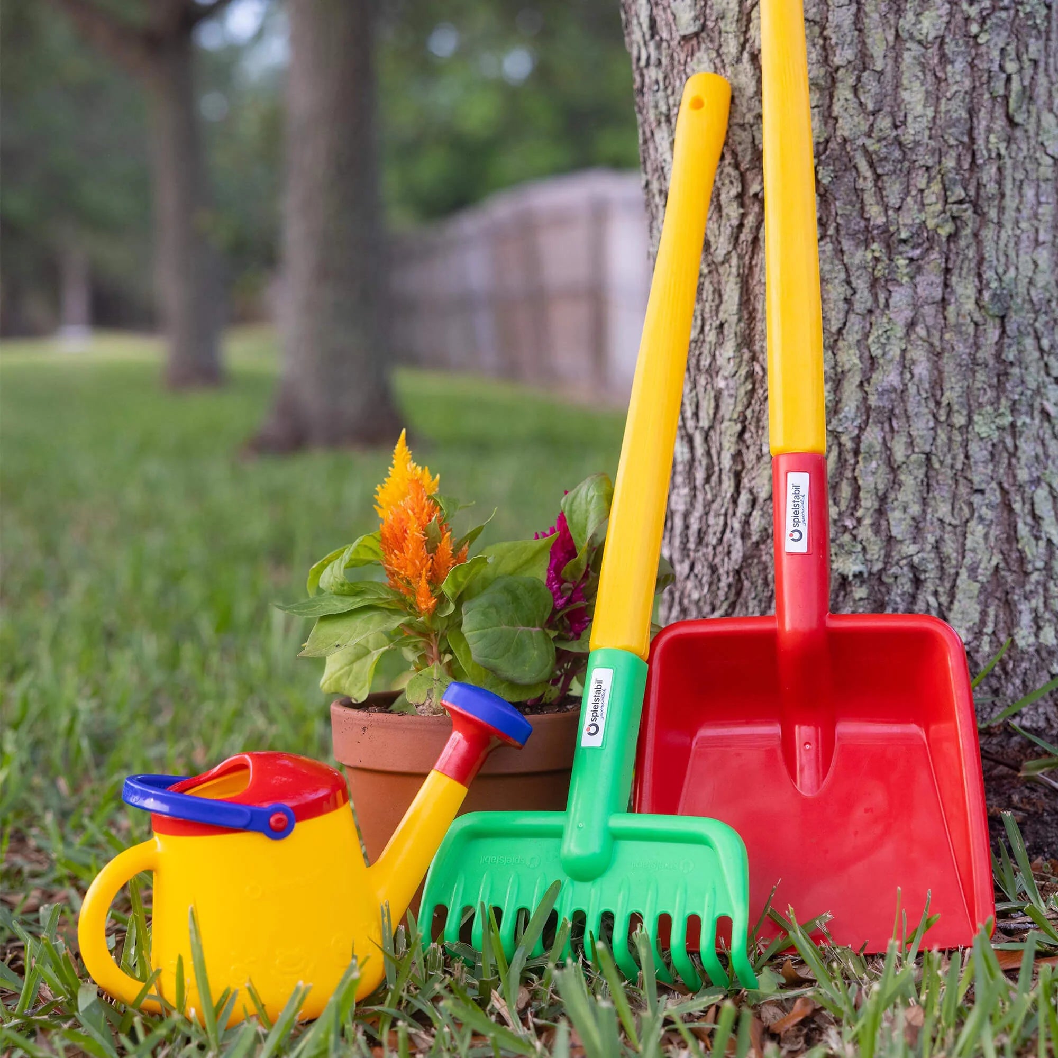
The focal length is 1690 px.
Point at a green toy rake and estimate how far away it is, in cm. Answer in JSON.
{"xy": [617, 677], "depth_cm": 97.8}
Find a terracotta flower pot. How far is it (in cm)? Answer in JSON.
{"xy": [416, 751], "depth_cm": 99.4}
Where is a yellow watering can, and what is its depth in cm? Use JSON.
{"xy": [280, 869], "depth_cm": 89.9}
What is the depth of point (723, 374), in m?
1.160
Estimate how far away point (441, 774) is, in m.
0.958
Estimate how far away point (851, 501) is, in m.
1.127
